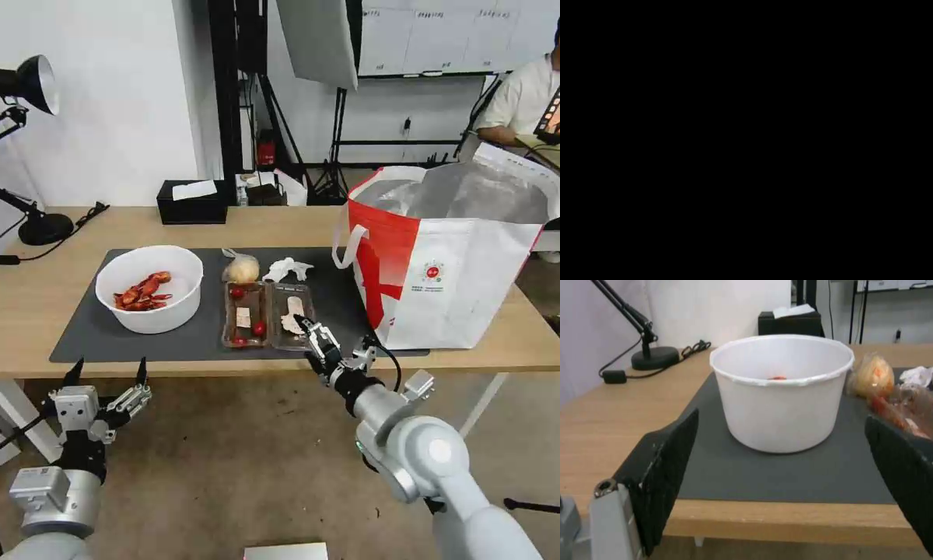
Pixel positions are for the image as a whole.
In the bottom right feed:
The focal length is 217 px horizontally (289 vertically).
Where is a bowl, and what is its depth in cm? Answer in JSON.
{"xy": [783, 395], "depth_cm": 25.9}
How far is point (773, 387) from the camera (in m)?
0.25
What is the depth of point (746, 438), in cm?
31.4
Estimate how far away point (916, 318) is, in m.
2.80
